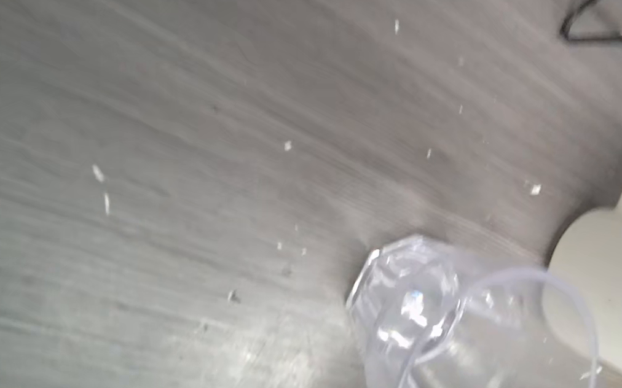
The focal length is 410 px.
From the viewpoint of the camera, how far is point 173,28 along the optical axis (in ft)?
0.595

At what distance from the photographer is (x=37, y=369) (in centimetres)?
18.8

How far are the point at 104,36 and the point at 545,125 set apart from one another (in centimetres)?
20.7

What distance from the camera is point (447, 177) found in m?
0.206

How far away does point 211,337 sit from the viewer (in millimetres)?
196

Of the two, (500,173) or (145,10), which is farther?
(500,173)

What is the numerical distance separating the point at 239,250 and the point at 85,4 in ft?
0.323

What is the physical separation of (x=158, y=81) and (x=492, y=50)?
0.502 feet

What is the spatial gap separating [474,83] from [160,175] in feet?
0.489

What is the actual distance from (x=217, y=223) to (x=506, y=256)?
0.498 feet

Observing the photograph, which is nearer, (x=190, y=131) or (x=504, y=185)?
(x=190, y=131)

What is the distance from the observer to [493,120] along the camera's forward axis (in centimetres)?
20.6

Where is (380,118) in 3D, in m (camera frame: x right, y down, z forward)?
(0.034, -0.034, 0.197)

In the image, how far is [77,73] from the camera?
179mm

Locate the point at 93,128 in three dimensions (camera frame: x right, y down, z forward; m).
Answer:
(-0.075, -0.022, 0.182)

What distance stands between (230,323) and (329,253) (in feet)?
0.169

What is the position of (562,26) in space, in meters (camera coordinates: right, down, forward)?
(0.140, -0.089, 0.206)

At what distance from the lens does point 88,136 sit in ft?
0.597

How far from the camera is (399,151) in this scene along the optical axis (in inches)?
7.89

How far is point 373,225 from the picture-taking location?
20.3 centimetres
